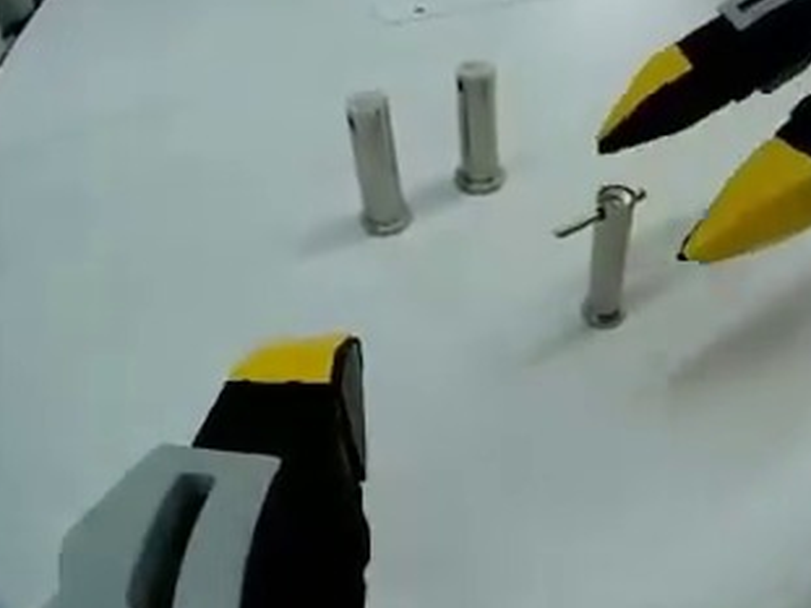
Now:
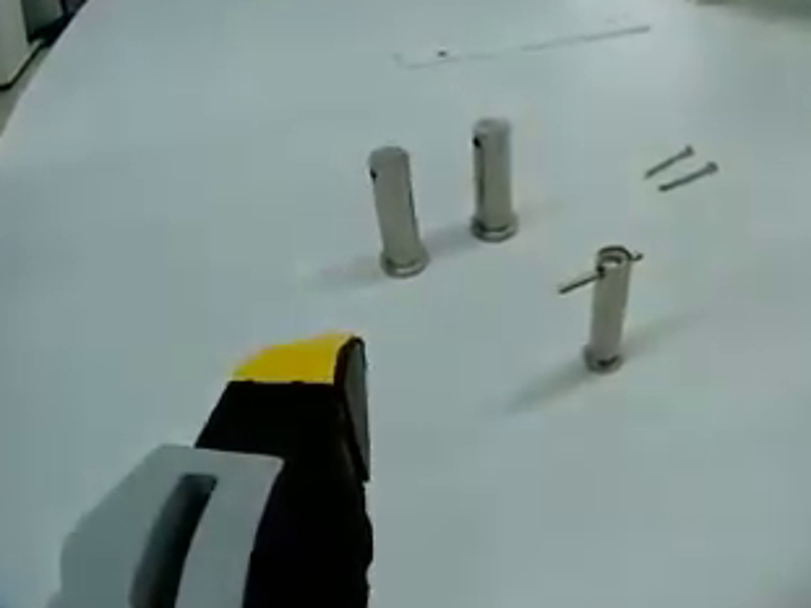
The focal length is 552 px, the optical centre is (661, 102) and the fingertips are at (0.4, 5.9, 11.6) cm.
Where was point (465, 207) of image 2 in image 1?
[449, 159]
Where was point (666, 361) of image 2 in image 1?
[671, 311]
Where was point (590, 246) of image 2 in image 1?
[588, 188]
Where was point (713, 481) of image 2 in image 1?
[729, 439]
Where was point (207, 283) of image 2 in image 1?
[186, 255]
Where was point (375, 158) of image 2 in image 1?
[350, 106]
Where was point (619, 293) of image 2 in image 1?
[620, 239]
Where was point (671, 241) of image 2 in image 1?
[669, 185]
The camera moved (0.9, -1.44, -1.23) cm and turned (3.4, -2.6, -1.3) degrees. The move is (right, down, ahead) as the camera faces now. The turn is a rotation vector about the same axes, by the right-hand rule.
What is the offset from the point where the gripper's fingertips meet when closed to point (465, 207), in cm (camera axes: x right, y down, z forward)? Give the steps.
Same point in image 1: (449, 159)
Lens distortion: too large to triangulate
Depth by eye ≈ 30.5 cm
Right of the camera ≈ -11.5 cm
Down from the camera ≈ 6.1 cm
From the fingertips = (right, down, depth) - fingertips = (-11.5, 6.1, 30.5) - (0.4, 5.9, 11.6) = (-11.9, 0.2, 18.9) cm
Would the fingertips close on that exact spot? no
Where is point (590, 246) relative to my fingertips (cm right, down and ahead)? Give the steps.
Same point in image 1: (588, 188)
Lens distortion: too large to triangulate
Depth by eye ≈ 29.5 cm
Right of the camera ≈ -3.9 cm
Down from the camera ≈ 7.9 cm
From the fingertips = (right, down, depth) - fingertips = (-3.9, 7.9, 29.5) - (0.4, 5.9, 11.6) = (-4.3, 2.0, 17.9) cm
Would the fingertips close on that exact spot? no
